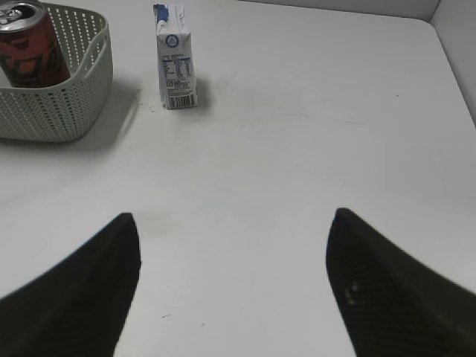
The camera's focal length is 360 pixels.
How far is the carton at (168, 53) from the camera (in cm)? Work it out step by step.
Actual span ≈ 3.8 cm
Endpoints: (156, 55), (191, 52)
Span in pixels = √((191 - 156)² + (55 - 52)²) = 35 px
Depth = focal length · actual span / span in pixels = 360 · 3.8 / 35 = 39.1 cm
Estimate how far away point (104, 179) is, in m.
0.394
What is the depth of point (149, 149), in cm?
42.2
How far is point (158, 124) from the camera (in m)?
0.447
